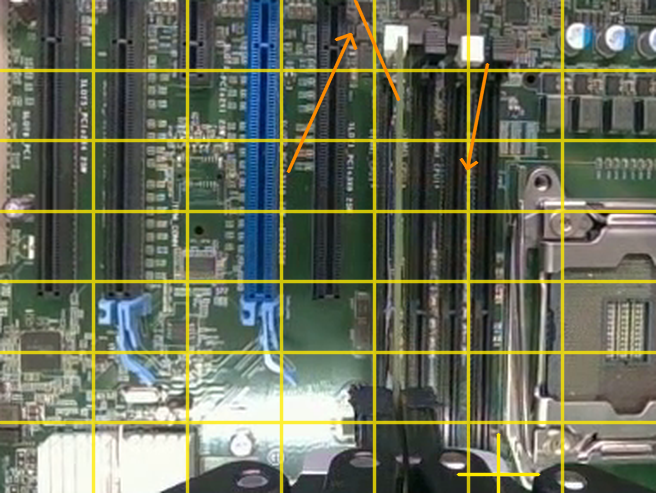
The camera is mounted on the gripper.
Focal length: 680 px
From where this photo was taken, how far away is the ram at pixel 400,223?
20.8 cm
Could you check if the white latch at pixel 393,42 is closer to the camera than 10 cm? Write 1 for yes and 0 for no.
0
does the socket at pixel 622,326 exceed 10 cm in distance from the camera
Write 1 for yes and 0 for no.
1
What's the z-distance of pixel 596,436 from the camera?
21.6 cm
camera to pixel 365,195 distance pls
21.2 cm
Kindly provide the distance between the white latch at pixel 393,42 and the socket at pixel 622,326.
11.6 cm
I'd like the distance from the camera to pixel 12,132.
20.9 cm
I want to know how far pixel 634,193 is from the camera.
21.3 cm
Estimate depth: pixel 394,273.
20.9 cm
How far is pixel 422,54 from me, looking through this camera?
19.7 cm
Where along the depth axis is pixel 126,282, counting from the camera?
20.8 cm
